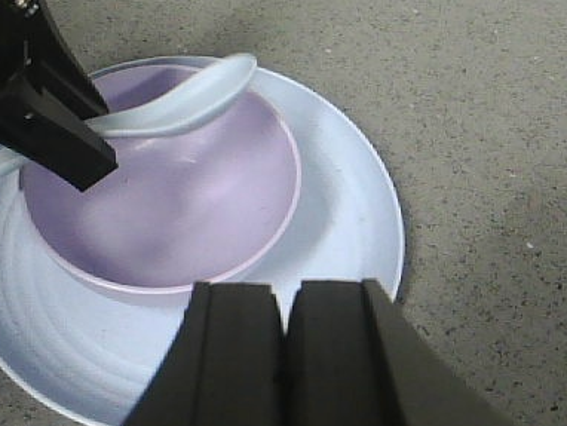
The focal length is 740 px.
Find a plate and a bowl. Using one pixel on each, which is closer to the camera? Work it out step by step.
Plate: pixel (82, 349), depth: about 35.0 cm
Bowl: pixel (190, 208), depth: about 40.2 cm
Depths: 35.0 < 40.2
Closer to the camera: plate
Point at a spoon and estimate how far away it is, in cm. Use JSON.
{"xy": [198, 100], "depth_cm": 34.3}
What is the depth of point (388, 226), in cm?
39.3
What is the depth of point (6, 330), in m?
0.343
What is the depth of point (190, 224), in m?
0.397
